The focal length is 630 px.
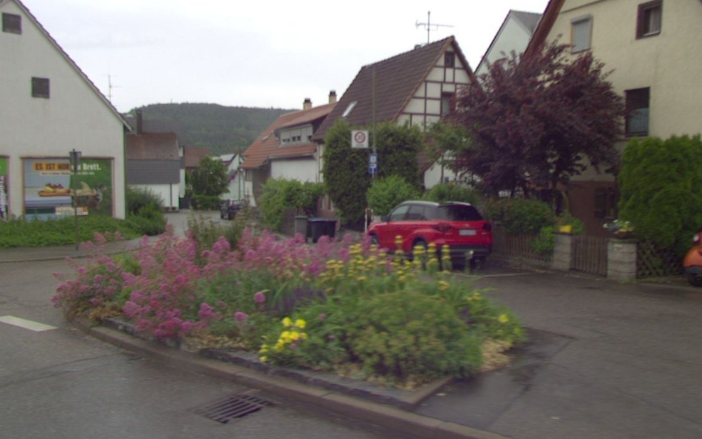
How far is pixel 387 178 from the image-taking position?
2180cm

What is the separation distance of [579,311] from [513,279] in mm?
4504

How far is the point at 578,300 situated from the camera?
933cm

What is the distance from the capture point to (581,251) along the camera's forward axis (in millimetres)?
13668

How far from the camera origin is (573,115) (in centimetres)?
1463

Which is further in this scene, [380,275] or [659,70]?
[659,70]

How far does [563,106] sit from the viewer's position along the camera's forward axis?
47.7 feet

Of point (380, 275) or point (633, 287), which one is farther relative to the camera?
point (633, 287)

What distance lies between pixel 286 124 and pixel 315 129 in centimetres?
487

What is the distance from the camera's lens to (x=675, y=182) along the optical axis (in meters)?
12.5

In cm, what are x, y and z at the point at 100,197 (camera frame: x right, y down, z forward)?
(-1087, -95, 2713)

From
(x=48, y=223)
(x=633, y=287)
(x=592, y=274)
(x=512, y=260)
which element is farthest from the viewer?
(x=48, y=223)

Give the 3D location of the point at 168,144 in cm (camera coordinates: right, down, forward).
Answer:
(-1835, -735, 6285)

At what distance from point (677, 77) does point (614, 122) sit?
68.9 inches

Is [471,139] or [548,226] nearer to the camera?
[548,226]

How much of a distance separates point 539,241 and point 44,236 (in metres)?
17.2

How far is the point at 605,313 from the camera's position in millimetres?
7977

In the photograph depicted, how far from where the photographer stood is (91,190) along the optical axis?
88.1 feet

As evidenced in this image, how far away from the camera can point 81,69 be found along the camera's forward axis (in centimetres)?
2629

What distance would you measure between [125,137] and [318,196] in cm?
1207

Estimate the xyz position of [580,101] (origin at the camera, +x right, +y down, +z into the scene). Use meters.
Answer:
(5.56, -2.77, 15.08)

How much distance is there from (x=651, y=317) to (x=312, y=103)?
43.9m

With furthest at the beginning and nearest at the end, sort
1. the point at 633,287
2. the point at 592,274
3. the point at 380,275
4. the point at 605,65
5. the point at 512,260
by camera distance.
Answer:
the point at 605,65 > the point at 512,260 > the point at 592,274 > the point at 633,287 > the point at 380,275
